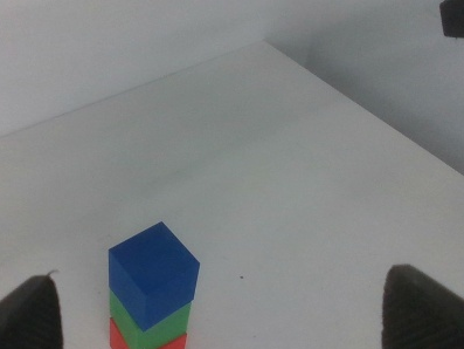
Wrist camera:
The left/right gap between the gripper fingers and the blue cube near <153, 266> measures 4.2 centimeters left.
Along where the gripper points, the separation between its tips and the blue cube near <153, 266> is 23.8 centimeters.
